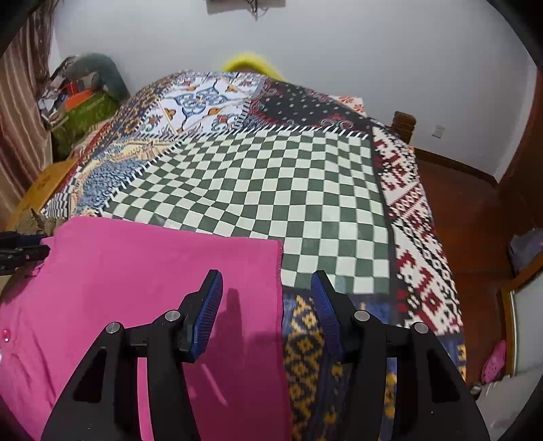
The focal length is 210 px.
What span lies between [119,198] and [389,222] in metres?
0.262

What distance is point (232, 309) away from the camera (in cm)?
13.4

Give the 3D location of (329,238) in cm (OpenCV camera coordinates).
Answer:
(5.2, 1.1, 16.3)

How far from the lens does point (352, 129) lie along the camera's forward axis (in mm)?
236

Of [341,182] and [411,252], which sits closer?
[411,252]

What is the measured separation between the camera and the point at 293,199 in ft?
0.620

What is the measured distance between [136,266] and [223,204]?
0.099 metres

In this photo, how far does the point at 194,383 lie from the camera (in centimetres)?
9.8

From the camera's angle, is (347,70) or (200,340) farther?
(347,70)

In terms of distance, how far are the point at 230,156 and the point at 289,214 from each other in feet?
0.363

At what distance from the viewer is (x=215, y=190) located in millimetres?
211

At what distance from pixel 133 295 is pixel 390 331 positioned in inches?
6.29

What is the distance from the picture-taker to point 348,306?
0.084 m

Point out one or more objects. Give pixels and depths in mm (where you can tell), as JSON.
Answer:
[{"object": "pink pants", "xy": [135, 271], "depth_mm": 137}, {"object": "patterned bedspread", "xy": [271, 176], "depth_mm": 208}, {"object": "white wall", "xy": [339, 51]}, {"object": "red-brown floor", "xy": [468, 221]}]

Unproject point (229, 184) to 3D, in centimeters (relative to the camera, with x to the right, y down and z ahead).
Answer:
(-3.7, -4.2, 21.3)

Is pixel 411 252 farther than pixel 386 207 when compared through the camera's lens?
No

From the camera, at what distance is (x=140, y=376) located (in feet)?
0.298

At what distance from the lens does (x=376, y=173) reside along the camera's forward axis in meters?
0.201
